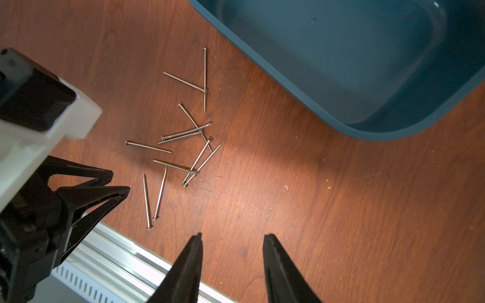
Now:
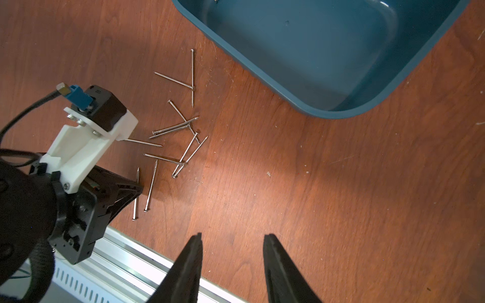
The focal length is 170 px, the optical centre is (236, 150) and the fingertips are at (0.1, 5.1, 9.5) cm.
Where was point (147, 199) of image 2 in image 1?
[156, 207]
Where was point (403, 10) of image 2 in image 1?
[454, 11]
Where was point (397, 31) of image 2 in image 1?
[445, 35]
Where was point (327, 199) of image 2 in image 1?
[350, 217]
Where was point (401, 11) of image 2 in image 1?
[452, 11]
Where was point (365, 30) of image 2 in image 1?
[405, 33]
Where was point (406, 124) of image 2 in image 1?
[445, 140]
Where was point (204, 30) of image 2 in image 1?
[217, 26]
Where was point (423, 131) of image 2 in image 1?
[464, 150]
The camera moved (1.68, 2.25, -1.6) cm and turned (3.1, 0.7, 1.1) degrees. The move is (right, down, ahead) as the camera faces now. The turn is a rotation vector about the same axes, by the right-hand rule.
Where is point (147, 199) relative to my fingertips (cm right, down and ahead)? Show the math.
Match in image 1: (156, 207)
Lens distortion: small
Without the rotation = (156, 207) rotated by (-3.1, -0.7, -1.1) degrees = (153, 219)
Parallax in y = 219 - 199 = 20 px
Pixels from centre = 219 - 150 = 69 px
Depth = (focal length * move down - pixels from centre * move ahead) / parallax = (170 * 2.25 - 69 * (-1.6)) / 20 = (382.5 - (-110.4)) / 20 = 492.9 / 20 = 24.6 cm
Right of the camera: about -12.8 cm
Down from the camera: about 6.7 cm
From the fingertips = (right, down, depth) - fingertips = (-12.8, 6.7, 24.6) - (0.1, 5.1, 9.5) = (-12.9, 1.6, 15.1) cm
Is that point where the fingertips would close? no
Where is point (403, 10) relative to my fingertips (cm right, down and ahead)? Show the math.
Match in image 1: (454, 11)
Lens distortion: small
Without the rotation = (454, 11) rotated by (-3.1, -0.7, -1.1) degrees = (437, 24)
Parallax in x = 437 - 403 = 34 px
Pixels from centre = 437 - 236 = 201 px
Depth = (focal length * move right - pixels from centre * move ahead) / parallax = (170 * 1.68 - 201 * (-1.6)) / 34 = (285.6 - (-321.6)) / 34 = 607.2 / 34 = 17.9 cm
Right of the camera: about 17.7 cm
Down from the camera: about -13.7 cm
From the fingertips = (right, down, depth) - fingertips = (17.7, -13.7, 17.9) - (0.1, 5.1, 9.5) = (17.6, -18.8, 8.4) cm
Is that point where the fingertips would close? no
